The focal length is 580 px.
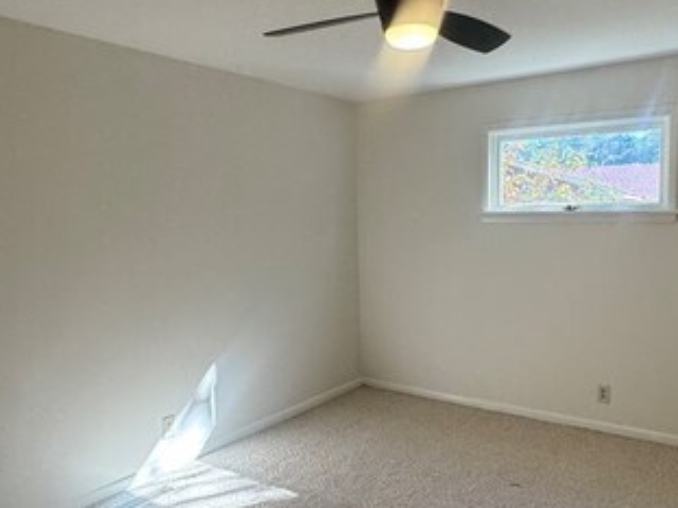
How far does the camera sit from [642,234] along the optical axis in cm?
308

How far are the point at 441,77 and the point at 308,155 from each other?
3.37 feet

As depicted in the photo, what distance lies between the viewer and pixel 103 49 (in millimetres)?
2868

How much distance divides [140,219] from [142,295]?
386mm

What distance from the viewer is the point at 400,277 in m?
4.18

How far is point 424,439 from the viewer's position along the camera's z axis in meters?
3.38

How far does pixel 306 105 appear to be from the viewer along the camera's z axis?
3.91m

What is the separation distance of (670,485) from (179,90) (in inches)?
126

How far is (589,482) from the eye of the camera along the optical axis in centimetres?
272

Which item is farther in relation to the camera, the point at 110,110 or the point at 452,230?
the point at 452,230

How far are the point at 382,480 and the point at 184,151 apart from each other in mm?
2012

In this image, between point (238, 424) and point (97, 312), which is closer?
point (97, 312)

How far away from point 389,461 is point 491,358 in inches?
42.4

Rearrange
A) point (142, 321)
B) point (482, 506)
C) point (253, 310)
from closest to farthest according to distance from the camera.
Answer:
point (482, 506), point (142, 321), point (253, 310)

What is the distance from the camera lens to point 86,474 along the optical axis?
2.86 meters

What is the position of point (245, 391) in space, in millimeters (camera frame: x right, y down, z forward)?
(-544, 844, 3608)

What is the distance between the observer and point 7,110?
8.46 feet

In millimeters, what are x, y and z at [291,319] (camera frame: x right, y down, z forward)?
(-289, 438, 3885)

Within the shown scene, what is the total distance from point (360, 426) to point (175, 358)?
4.01 ft

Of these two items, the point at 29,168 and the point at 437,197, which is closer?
the point at 29,168

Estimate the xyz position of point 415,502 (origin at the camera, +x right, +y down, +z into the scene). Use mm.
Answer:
(372, 1165, 2649)

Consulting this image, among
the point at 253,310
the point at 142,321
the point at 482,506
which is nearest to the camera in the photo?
the point at 482,506

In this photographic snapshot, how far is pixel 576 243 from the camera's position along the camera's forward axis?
10.9ft
